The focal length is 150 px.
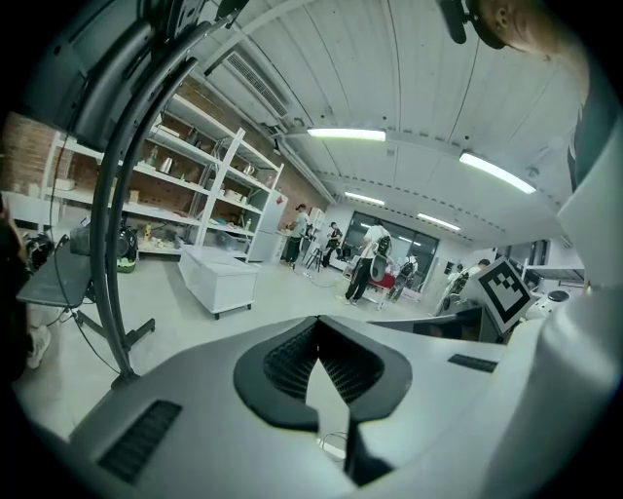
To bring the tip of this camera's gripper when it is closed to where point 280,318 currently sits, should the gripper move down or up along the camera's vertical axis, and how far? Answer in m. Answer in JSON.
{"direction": "down", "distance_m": 0.762}

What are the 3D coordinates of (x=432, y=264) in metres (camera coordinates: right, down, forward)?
(3.983, 0.729, 4.123)

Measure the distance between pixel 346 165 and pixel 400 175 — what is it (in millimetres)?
1361

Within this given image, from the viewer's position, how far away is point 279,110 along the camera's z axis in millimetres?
1854

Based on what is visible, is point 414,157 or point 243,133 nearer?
point 243,133

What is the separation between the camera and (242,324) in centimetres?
113.8

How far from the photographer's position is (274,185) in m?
2.590

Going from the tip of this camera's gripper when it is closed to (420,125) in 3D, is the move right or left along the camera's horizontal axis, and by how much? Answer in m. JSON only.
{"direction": "right", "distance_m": 1.451}

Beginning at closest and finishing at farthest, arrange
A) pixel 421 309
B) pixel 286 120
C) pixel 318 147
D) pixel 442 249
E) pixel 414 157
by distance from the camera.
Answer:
pixel 414 157 < pixel 286 120 < pixel 318 147 < pixel 421 309 < pixel 442 249

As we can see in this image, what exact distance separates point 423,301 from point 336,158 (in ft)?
16.820

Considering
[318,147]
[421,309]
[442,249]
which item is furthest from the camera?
[442,249]

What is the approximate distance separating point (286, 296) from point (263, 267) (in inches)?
43.30

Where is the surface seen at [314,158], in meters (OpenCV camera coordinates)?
(0.022, -2.305, 3.672)

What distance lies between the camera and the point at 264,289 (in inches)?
76.99

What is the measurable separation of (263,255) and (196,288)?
6.265 feet

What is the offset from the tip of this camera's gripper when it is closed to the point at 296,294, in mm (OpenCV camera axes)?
(-282, 752, 2084)

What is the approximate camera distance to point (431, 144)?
1518 millimetres

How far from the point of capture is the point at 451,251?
153.46 inches

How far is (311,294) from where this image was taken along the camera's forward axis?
7.958ft

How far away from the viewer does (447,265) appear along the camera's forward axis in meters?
3.852

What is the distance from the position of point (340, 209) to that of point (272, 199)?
307.4cm

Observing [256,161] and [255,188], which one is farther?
[255,188]

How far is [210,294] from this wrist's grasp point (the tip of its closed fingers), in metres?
1.340

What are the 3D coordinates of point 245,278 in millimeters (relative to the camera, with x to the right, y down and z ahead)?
(-650, 336, 1303)

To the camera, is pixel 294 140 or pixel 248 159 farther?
pixel 294 140

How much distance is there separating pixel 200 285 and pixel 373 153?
11.283 ft

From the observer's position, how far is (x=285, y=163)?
3426mm
